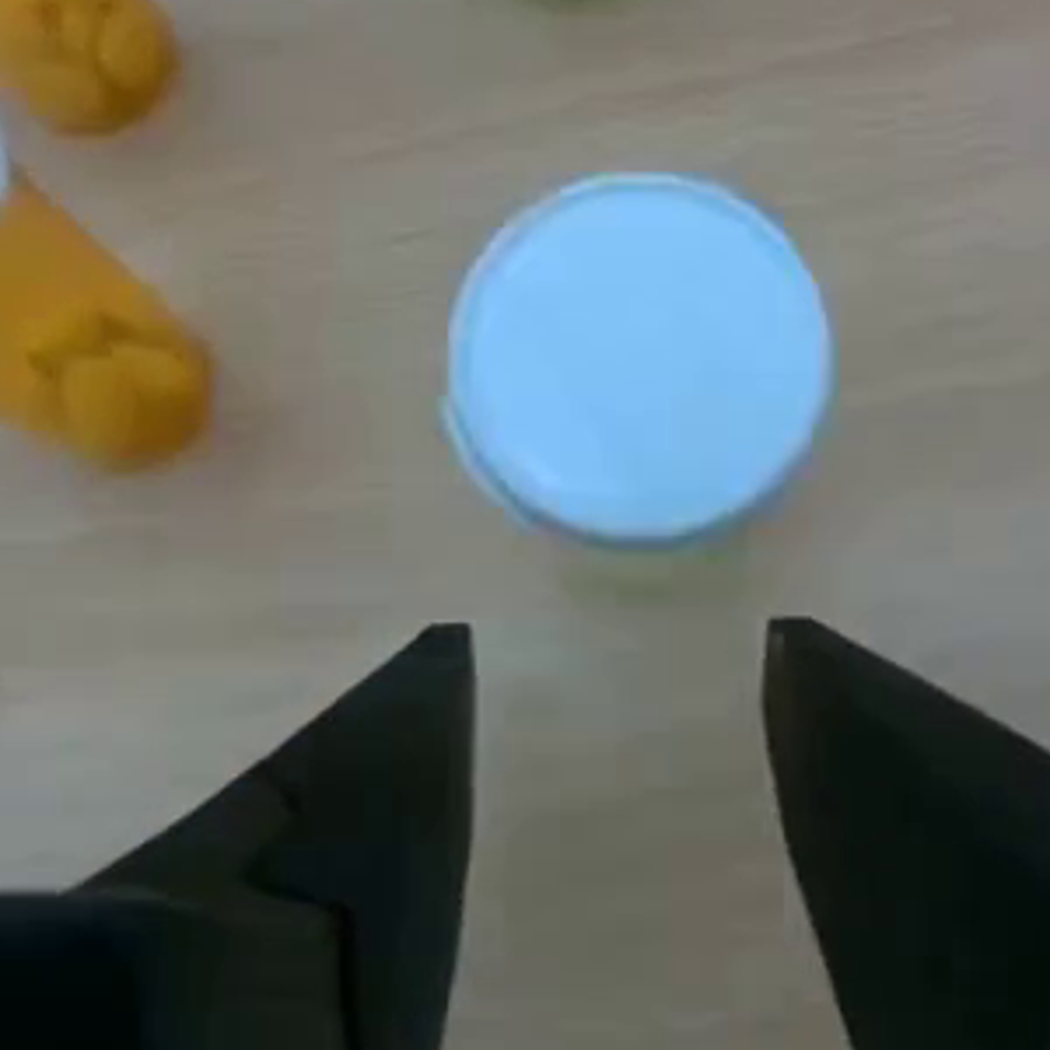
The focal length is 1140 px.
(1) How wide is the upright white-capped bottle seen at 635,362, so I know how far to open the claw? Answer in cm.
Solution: 2.6 cm or so.
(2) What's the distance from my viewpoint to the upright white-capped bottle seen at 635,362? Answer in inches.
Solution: 3.1 in.
